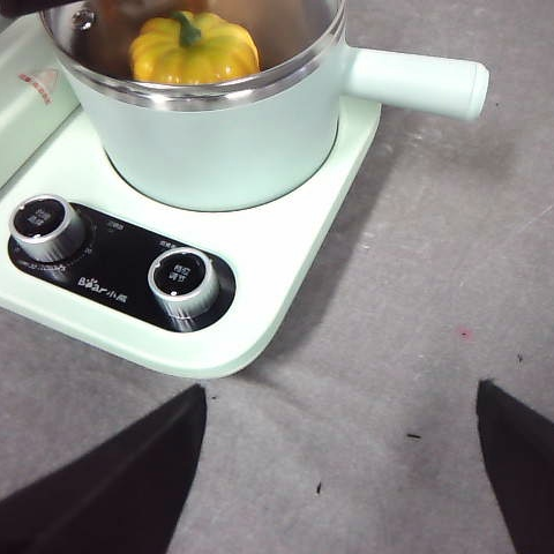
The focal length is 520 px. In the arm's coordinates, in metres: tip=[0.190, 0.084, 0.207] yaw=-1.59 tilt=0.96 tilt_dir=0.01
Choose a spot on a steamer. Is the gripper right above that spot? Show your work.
Steamer: pixel (227, 139)
Where the gripper would land: (347, 525)
Gap right in the picture ≈ -0.061 m
Gap up in the picture ≈ 0.161 m
Picture right, in the arm's axes = (cos(yaw), sin(yaw)) = (cos(-1.59), sin(-1.59)) = (-0.019, -1.000)
Picture up, in the arm's axes = (-sin(yaw), cos(yaw)) = (1.000, -0.019)
Move = gap right × picture right + gap up × picture up = -0.061 × (-0.019, -1.000) + 0.161 × (1.000, -0.019) = (0.162, 0.058) m
New position = tip + move = (0.190, 0.084) + (0.162, 0.058) = (0.352, 0.142) m
Distance to move = √(0.162² + 0.058²) = 0.172 m
Lined up (within 0.02 m)? 0.172 ≥ 0.02, so no
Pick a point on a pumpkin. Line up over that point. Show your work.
Pumpkin: pixel (194, 49)
Where the gripper would land: (347, 525)
Gap right in the picture ≈ -0.092 m
Gap up in the picture ≈ 0.240 m
Picture right, in the arm's axes = (cos(yaw), sin(yaw)) = (cos(-1.59), sin(-1.59)) = (-0.019, -1.000)
Picture up, in the arm's axes = (-sin(yaw), cos(yaw)) = (1.000, -0.019)
Move = gap right × picture right + gap up × picture up = -0.092 × (-0.019, -1.000) + 0.240 × (1.000, -0.019) = (0.242, 0.087) m
New position = tip + move = (0.190, 0.084) + (0.242, 0.087) = (0.432, 0.171) m
Distance to move = √(0.242² + 0.087²) = 0.257 m
Already lined up (within 0.02 m)? 0.257 ≥ 0.02, so no
